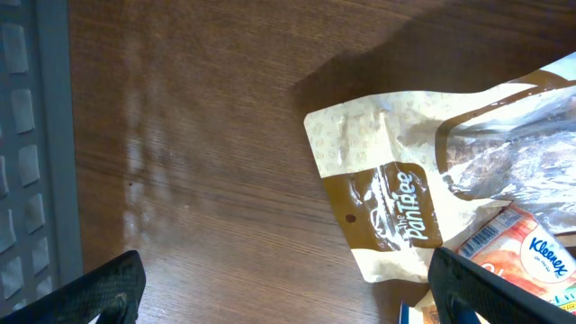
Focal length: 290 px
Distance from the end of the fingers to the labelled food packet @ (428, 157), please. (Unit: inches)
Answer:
4.8
